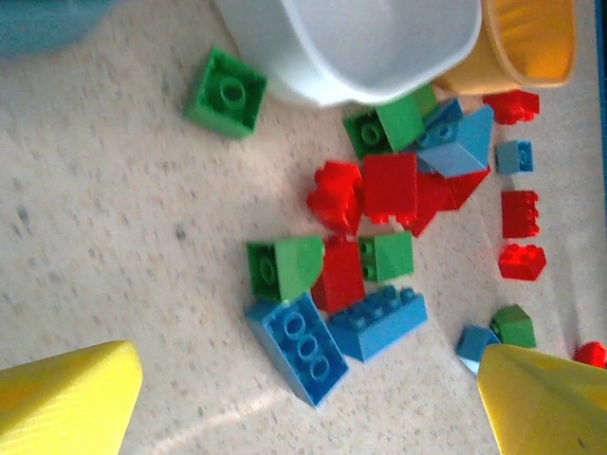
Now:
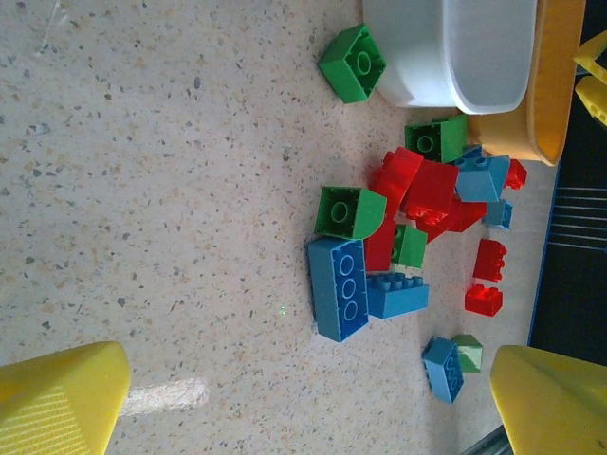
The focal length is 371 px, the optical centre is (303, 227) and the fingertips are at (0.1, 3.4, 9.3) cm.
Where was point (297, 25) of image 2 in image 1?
[137, 81]
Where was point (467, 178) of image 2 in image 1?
[437, 155]
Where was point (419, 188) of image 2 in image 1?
[373, 193]
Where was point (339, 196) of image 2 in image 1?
[263, 251]
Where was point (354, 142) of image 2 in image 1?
[273, 173]
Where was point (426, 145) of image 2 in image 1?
[371, 136]
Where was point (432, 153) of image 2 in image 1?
[381, 143]
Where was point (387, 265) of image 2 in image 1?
[361, 292]
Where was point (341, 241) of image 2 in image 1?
[273, 305]
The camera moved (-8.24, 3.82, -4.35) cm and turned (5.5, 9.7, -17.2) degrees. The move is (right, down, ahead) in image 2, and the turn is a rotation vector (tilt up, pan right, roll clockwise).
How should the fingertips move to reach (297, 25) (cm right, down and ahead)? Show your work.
Same point in image 1: (137, 81)
Lens distortion: small
With the camera's turn undone = (137, 81) rotated by (-5.5, -9.7, 17.2) degrees = (114, 57)
Disparity in x = 114 - 297 = -183 px
Pixels from centre = 114 - 303 = -189 px
Depth = (focal length * move right - pixels from centre * move ahead) / disparity = (371 * (-8.24) - (-189) * (-4.35)) / (-183) = (-3057.04 - 822.15) / (-183) = -3879.19 / (-183) = 21.2 cm
Right of the camera ≈ -0.4 cm
Down from the camera ≈ -11.7 cm
Offset = (right, down, depth) - fingertips = (-0.4, -11.7, 21.2) - (0.1, 3.4, 9.3) = (-0.5, -15.1, 11.9) cm
Between the fingers? no
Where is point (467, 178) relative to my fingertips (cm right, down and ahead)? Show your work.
Same point in image 1: (437, 155)
Lens distortion: small
With the camera's turn undone = (437, 155) rotated by (-5.5, -9.7, 17.2) degrees = (378, 225)
Disparity in x = 378 - 467 = -89 px
Pixels from centre = 378 - 303 = 75 px
Depth = (focal length * move right - pixels from centre * move ahead) / disparity = (371 * (-8.24) - 75 * (-4.35)) / (-89) = (-3057.04 - (-326.25)) / (-89) = -2730.79 / (-89) = 30.7 cm
Right of the camera = (x - centre x) * depth / focal length = (467 - 303) * 30.7 / 371 = 13.6 cm
Down from the camera = (y - centre y) * depth / focal length = (178 - 227) * 30.7 / 371 = -4.1 cm
Offset = (right, down, depth) - fingertips = (13.6, -4.1, 30.7) - (0.1, 3.4, 9.3) = (13.5, -7.5, 21.4) cm
Between the fingers? no
